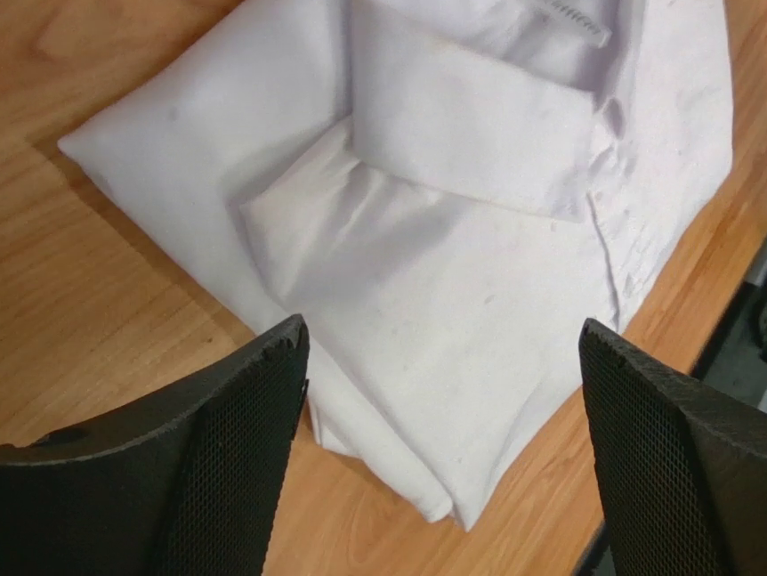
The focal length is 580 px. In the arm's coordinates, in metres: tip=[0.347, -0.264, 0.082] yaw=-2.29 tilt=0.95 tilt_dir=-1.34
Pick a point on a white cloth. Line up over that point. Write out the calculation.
White cloth: pixel (458, 218)
Going straight down, the gripper lands at: (338, 297)
Offset right in the picture ~ 0.046 m
Offset up in the picture ~ 0.025 m
Picture right, in the arm's axes = (cos(yaw), sin(yaw)) = (cos(-2.29), sin(-2.29)) = (-0.659, -0.752)
Picture up, in the arm's axes = (-sin(yaw), cos(yaw)) = (0.752, -0.659)
Move = offset right * picture right + offset up * picture up = 0.046 * (-0.659, -0.752) + 0.025 * (0.752, -0.659) = (-0.012, -0.051) m
New position = tip + move = (0.347, -0.264) + (-0.012, -0.051) = (0.335, -0.315) m
Length of the move = sqrt((-0.012)**2 + (-0.051)**2) = 0.052 m
Lined up to begin with (within 0.02 m)? 0.052 >= 0.02, so no
